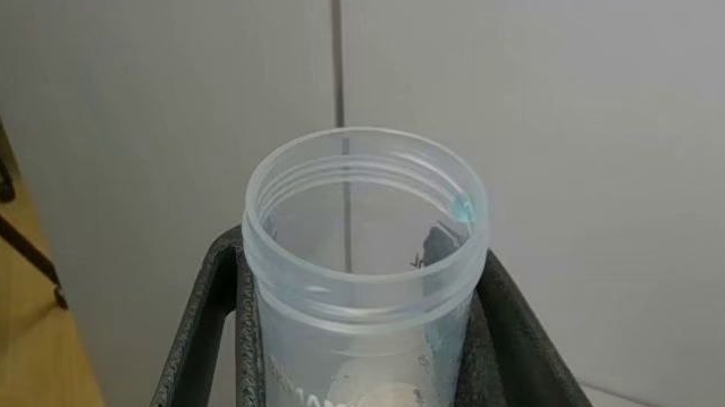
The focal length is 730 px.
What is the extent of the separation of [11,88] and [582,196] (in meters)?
0.555

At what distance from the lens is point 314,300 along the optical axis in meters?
0.099

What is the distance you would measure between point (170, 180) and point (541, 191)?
0.344 meters

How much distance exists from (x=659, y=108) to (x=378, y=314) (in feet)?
1.117

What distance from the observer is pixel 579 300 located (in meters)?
0.488

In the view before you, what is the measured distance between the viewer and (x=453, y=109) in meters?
0.454

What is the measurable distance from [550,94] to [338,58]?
13.3cm

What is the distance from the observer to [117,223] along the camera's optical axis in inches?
29.12

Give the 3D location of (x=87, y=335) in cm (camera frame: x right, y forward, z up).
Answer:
(-36.5, 93.0, -17.4)

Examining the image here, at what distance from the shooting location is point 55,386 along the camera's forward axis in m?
1.545

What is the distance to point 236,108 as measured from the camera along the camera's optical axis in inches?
21.49

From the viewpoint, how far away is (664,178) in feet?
1.370

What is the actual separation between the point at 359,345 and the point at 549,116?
1.144 ft

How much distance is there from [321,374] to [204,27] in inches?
17.73

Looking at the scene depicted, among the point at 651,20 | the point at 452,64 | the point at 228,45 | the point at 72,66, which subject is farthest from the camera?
the point at 72,66

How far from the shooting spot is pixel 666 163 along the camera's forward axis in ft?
1.353

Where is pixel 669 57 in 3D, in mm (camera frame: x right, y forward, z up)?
(150, 384, 71)

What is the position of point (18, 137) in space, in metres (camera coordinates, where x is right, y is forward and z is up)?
(-0.368, 0.758, 0.071)

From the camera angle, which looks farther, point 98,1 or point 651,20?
point 98,1

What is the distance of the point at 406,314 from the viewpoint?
101mm

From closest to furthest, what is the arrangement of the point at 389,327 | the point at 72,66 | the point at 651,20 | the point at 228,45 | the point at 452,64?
the point at 389,327 < the point at 651,20 < the point at 452,64 < the point at 228,45 < the point at 72,66

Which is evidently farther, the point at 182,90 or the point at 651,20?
the point at 182,90
